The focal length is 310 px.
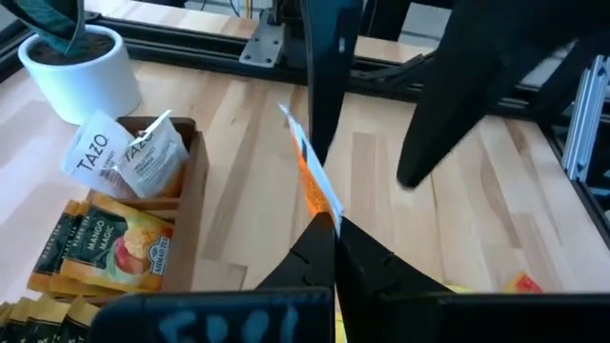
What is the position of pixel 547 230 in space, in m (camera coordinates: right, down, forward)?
(0.257, 0.060, 0.327)

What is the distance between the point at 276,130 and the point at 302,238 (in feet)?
1.02

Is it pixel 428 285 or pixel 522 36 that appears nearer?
pixel 428 285

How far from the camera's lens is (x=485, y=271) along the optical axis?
0.29m

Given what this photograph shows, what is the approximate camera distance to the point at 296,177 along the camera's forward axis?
0.34m

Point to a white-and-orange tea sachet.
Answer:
(310, 176)

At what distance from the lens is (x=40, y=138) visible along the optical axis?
0.34 metres

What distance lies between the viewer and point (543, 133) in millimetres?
437

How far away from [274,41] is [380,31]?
393 mm

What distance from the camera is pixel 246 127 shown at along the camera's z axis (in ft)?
1.25

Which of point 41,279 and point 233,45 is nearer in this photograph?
point 41,279

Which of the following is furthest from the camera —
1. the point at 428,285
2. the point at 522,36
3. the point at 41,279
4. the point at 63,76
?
the point at 63,76

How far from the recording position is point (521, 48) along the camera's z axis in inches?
3.39

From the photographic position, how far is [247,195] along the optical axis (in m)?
0.32

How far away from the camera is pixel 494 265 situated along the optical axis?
0.29m

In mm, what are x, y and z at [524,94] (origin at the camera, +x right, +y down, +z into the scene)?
(324, -119, 456)

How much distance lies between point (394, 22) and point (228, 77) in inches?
19.23

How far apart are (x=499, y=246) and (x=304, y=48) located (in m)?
0.33
